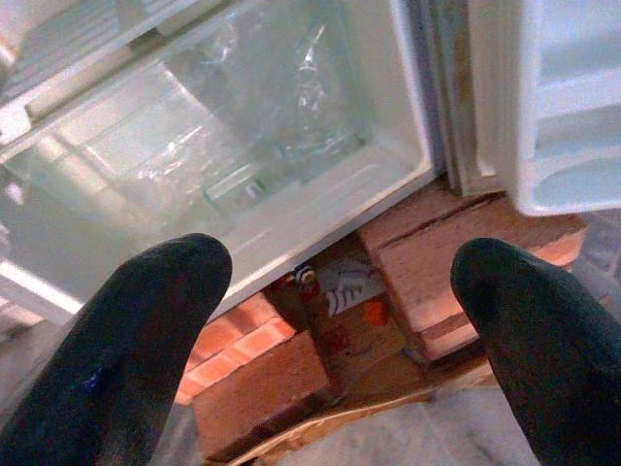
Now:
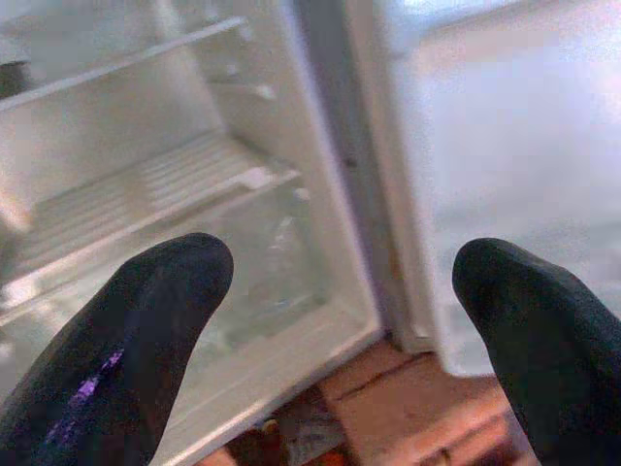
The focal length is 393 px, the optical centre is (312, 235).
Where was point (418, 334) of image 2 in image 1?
[483, 173]
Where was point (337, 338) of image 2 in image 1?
[381, 182]
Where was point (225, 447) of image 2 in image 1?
[260, 293]
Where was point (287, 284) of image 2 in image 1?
[323, 120]
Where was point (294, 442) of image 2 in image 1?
[334, 291]
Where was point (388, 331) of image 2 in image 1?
[443, 171]
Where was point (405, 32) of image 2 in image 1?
out of view
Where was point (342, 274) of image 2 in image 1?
[389, 103]
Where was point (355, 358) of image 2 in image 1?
[401, 205]
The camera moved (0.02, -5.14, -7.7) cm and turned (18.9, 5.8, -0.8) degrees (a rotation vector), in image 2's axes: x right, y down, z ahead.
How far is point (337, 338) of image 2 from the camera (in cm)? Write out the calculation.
Match in image 1: (381, 182)
Lens distortion: small
Without the rotation = (381, 182) rotated by (-18.9, -5.8, 0.8) degrees = (341, 314)
Parallax in y = 314 - 338 = -24 px
Pixels from centre = 314 - 235 = 79 px
Depth = (focal length * move down - pixels from centre * move ahead) / parallax = (393 * (-5.14) - 79 * (-7.7)) / (-24) = (-2020.02 - (-608.3)) / (-24) = -1411.72 / (-24) = 58.8 cm
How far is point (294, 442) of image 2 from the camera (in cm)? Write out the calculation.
Match in image 1: (334, 291)
Lens distortion: small
Without the rotation = (334, 291) rotated by (-18.9, -5.8, 0.8) degrees = (292, 435)
Parallax in y = 435 - 442 = -7 px, too small to triangulate
Estimated depth ≈ 73.7 cm
